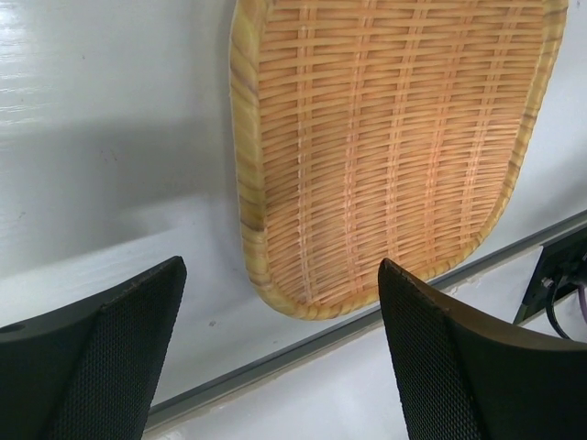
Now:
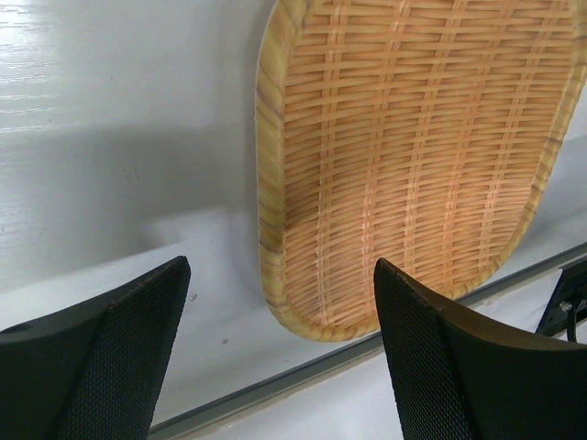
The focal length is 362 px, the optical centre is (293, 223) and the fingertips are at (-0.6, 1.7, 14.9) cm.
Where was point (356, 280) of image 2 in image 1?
[339, 258]
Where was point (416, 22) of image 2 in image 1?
out of view
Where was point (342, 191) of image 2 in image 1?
[322, 169]
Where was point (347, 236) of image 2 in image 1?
[328, 214]
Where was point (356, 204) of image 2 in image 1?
[336, 183]
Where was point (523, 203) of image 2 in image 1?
[501, 179]
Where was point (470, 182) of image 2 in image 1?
[449, 160]
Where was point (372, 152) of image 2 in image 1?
[350, 130]
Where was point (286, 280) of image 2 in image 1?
[269, 259]
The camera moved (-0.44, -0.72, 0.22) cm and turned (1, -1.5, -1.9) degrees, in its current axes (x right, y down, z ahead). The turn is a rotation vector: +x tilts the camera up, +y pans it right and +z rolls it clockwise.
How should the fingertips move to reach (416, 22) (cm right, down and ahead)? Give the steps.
Same point in image 1: out of view, so can't triangulate
Depth by eye ~ 15.5 cm
Right of the camera ~ 5.4 cm
Down from the camera ~ -8.7 cm
Offset = (right, down, depth) - fingertips = (5.4, -8.7, 15.5) - (-0.6, 1.7, 14.9) = (6.0, -10.4, 0.6) cm
If I closed now, would that point be between the fingertips? no
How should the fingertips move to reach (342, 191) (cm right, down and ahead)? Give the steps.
Same point in image 1: (322, 169)
Lens distortion: small
With the camera's turn undone = (322, 169) rotated by (-1, 1.5, 1.9) degrees = (333, 176)
Parallax in y = 176 - 191 = -15 px
Pixels from centre = 176 - 223 = -47 px
Depth = (focal length * move down - pixels from centre * move ahead) / parallax = (362 * (-0.72) - (-47) * 0.22) / (-15) = (-260.64 - (-10.34)) / (-15) = -250.3 / (-15) = 16.7 cm
Right of the camera = (x - centre x) * depth / focal length = (342 - 293) * 16.7 / 362 = 2.3 cm
Down from the camera = (y - centre y) * depth / focal length = (191 - 223) * 16.7 / 362 = -1.5 cm
Offset = (right, down, depth) - fingertips = (2.3, -1.5, 16.7) - (-0.6, 1.7, 14.9) = (2.9, -3.2, 1.8) cm
If I closed now, would that point be between the fingertips? no
